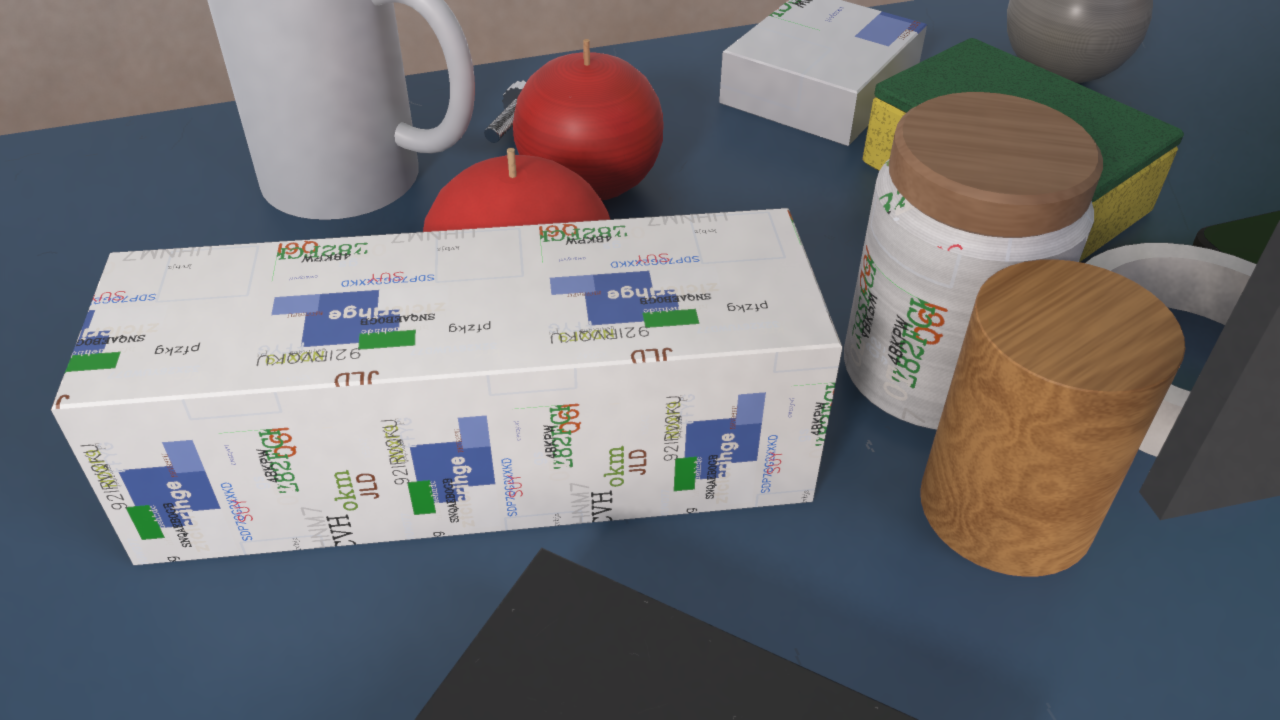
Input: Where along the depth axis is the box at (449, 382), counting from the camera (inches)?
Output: ~11.3 inches
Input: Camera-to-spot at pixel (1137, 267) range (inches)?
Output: ~15.9 inches
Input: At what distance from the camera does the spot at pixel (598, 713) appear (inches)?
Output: ~10.2 inches
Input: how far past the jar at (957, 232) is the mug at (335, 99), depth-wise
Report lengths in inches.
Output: ~4.1 inches
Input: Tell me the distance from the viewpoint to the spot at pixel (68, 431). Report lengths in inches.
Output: ~11.1 inches
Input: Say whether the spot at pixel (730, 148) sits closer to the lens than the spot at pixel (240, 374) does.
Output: no
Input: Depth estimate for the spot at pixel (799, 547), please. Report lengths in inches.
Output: ~13.1 inches
